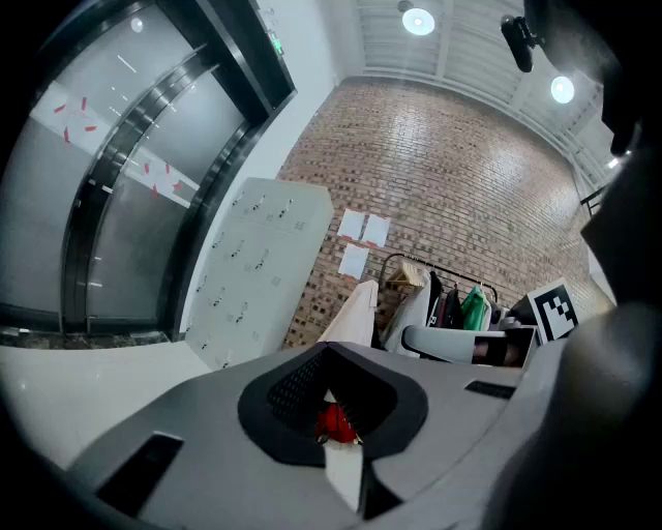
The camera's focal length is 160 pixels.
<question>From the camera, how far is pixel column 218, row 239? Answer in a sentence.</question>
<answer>Measured from the camera, pixel column 218, row 239 is 1301 mm away.</answer>
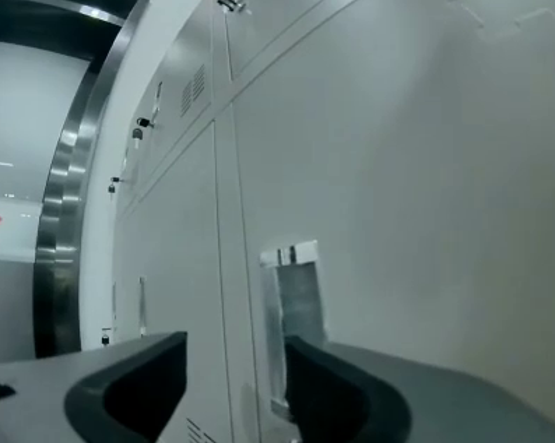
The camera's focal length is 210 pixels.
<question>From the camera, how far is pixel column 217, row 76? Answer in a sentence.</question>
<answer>Measured from the camera, pixel column 217, row 76 is 214 mm away.</answer>
